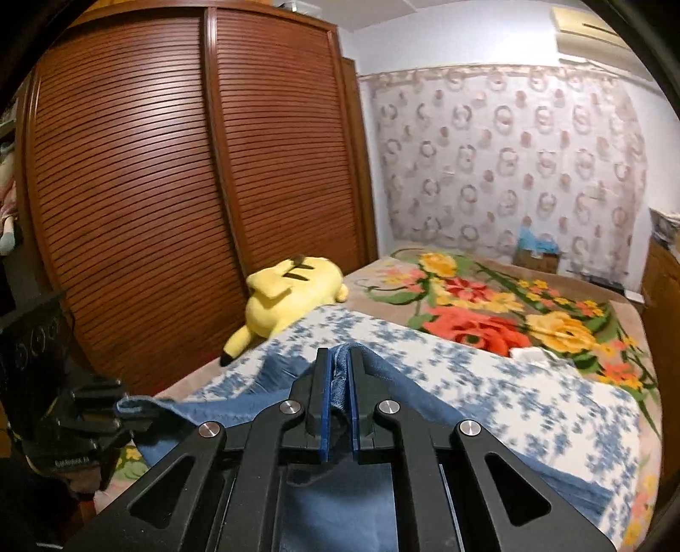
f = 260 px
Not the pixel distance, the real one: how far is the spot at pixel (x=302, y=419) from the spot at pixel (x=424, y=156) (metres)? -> about 2.091 m
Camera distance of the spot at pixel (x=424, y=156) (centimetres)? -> about 176.6 cm
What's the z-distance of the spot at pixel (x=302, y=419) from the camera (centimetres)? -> about 8.0 cm
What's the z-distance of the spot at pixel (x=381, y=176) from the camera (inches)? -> about 81.3 in
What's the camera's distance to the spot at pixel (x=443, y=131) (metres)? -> about 1.591 m
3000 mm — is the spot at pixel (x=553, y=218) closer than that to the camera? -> yes
